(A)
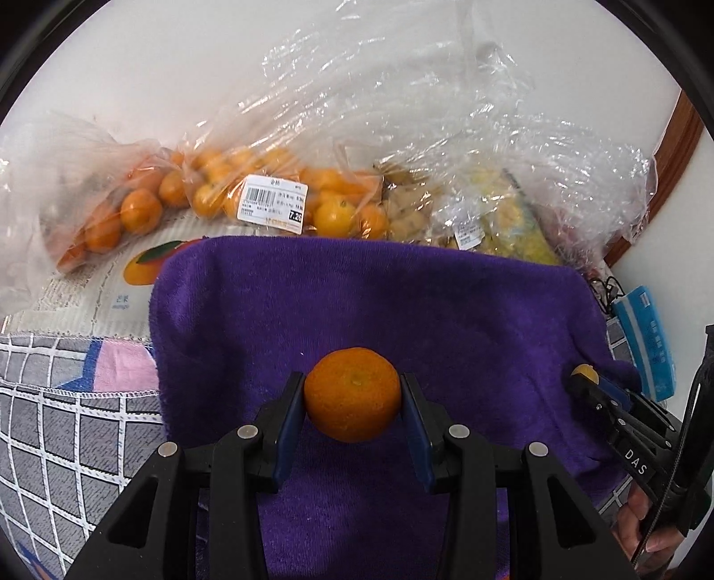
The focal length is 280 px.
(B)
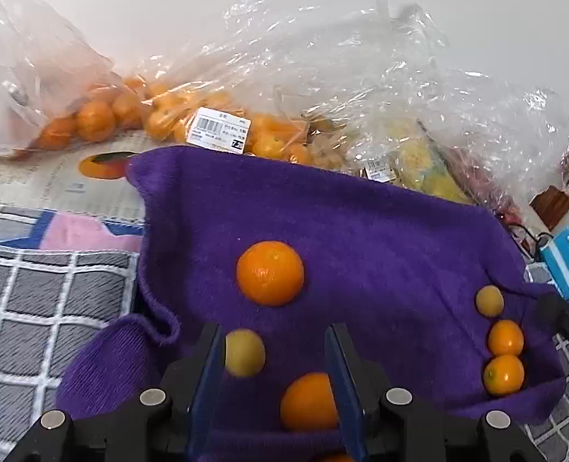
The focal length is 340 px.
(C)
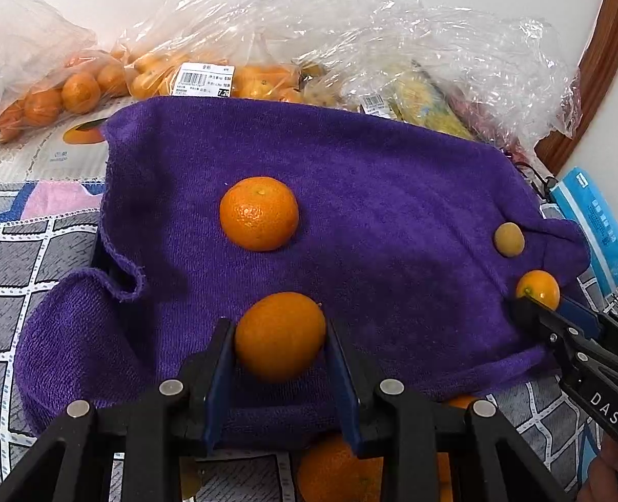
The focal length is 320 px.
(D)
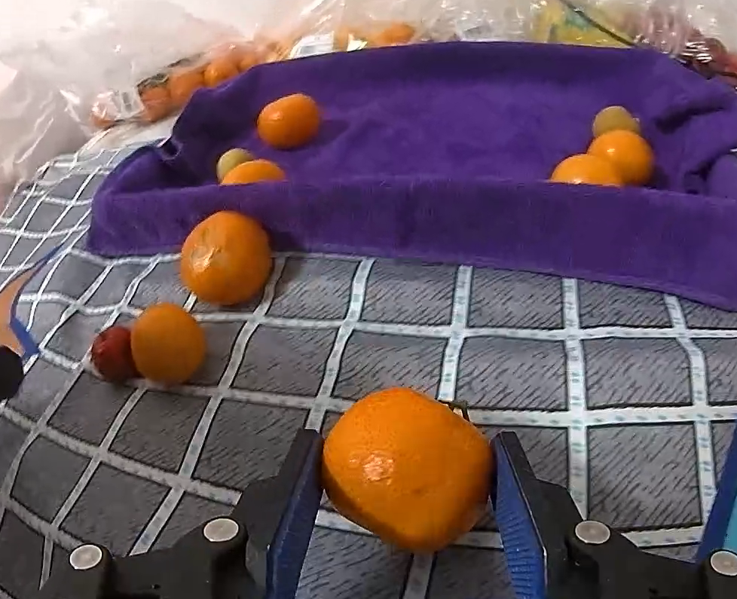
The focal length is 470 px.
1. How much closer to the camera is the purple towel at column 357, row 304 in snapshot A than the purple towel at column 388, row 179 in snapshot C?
7.0 centimetres
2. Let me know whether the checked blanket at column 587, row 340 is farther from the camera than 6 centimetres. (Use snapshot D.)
yes
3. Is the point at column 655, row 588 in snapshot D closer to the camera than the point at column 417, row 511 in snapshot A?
yes
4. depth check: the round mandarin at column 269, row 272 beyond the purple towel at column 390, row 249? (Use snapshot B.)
no
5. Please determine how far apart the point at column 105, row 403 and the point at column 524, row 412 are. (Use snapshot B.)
27.6 centimetres
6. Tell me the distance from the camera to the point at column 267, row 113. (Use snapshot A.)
16.0 centimetres
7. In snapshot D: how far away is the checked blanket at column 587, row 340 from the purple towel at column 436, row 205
7.7 centimetres
